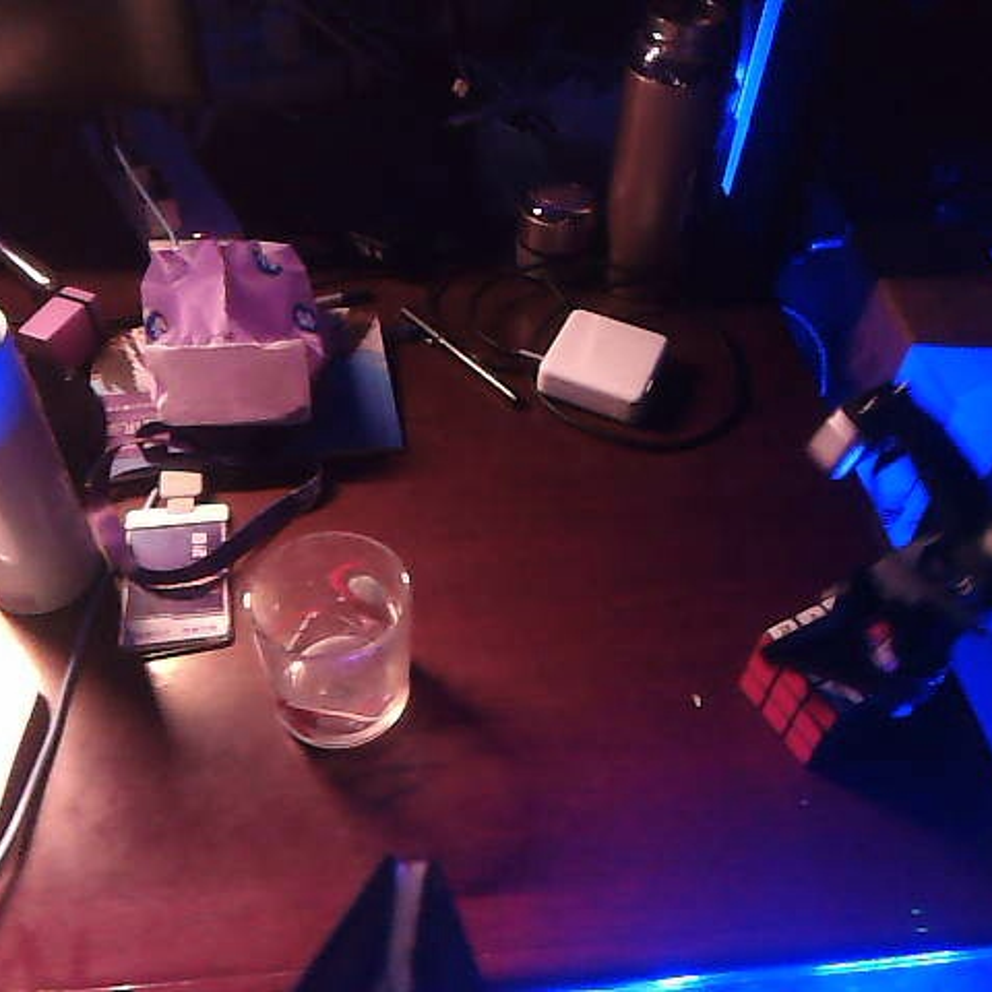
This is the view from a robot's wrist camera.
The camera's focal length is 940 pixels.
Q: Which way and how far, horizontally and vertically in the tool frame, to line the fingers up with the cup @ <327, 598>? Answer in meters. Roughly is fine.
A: left by 0.09, down by 0.22
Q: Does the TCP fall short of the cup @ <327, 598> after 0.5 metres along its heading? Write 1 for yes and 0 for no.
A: 0
